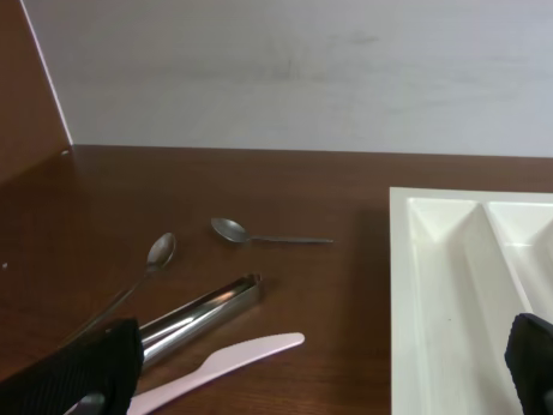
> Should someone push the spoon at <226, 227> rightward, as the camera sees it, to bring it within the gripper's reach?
yes
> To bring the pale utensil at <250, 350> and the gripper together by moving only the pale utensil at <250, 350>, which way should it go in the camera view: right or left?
right
